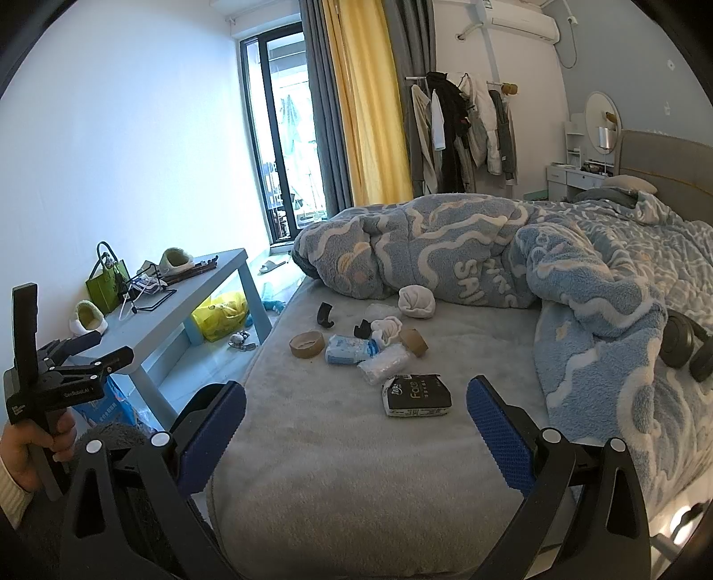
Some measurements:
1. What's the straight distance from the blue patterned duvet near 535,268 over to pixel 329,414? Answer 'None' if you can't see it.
36.5 cm.
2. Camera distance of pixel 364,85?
155.6 cm.
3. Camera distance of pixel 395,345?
35.5 cm.
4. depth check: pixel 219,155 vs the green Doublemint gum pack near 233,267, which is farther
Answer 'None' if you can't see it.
None
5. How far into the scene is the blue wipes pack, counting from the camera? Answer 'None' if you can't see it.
37.0 cm.
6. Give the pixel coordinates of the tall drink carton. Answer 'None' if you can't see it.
None
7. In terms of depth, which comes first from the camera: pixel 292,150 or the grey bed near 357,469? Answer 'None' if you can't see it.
The grey bed near 357,469.
